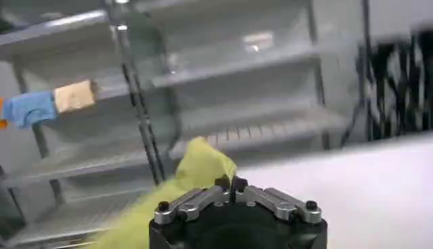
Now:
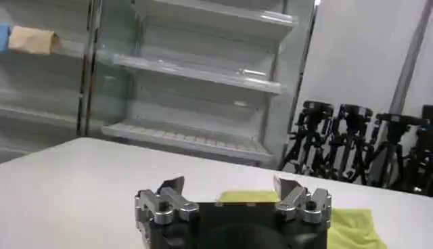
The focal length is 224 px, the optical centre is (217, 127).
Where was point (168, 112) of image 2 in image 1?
[216, 111]
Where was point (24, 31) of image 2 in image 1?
[64, 91]
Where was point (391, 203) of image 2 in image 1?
out of view
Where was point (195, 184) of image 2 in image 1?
[342, 201]
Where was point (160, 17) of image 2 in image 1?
[173, 18]
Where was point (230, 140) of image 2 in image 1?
[292, 116]
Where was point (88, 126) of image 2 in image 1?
[159, 156]
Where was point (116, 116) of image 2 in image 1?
[173, 135]
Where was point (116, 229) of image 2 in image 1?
out of view
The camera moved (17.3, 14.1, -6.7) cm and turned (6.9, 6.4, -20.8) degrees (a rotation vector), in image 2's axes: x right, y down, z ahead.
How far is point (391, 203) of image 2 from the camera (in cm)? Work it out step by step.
Same point in image 1: out of view, so can't triangulate
Depth by eye ≈ 61.1 cm
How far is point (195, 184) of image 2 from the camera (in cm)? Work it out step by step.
Same point in image 1: (342, 201)
Lens distortion: small
Corrected for the turn = (342, 201) rotated by (-6.9, -6.4, 20.8) degrees = (279, 264)
Shift in x = 279 - 195 = 84 px
Pixels from centre = 279 - 217 = 62 px
Depth = (focal length × move right - pixels from centre × move ahead) / shift = (224 × 17.3 - 62 × (-6.7)) / 84 = (3875.2 - (-415.4)) / 84 = 4290.6 / 84 = 51.1 cm
